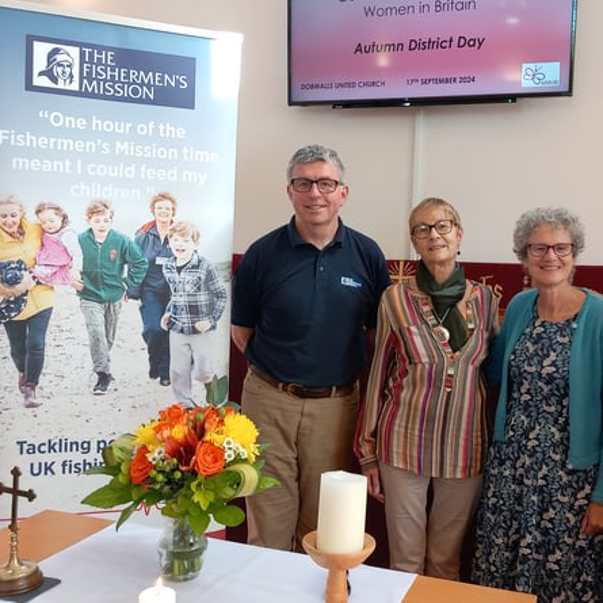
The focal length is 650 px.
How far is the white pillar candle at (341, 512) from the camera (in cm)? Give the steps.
Edge pixels: (344, 471), (339, 554)
Actual span ~ 12.9 cm
Span in the image = sqrt((344 - 339)**2 + (554 - 471)**2) = 83 px
Depth = focal length * actual span / span in the image = 650 * 12.9 / 83 = 101.0 cm
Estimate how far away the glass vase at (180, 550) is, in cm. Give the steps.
Edge pixels: (182, 520), (182, 582)
Actual span ~ 12.6 cm
Span in the image = 582 - 520 = 62 px
Depth = focal length * actual span / span in the image = 650 * 12.6 / 62 = 132.1 cm
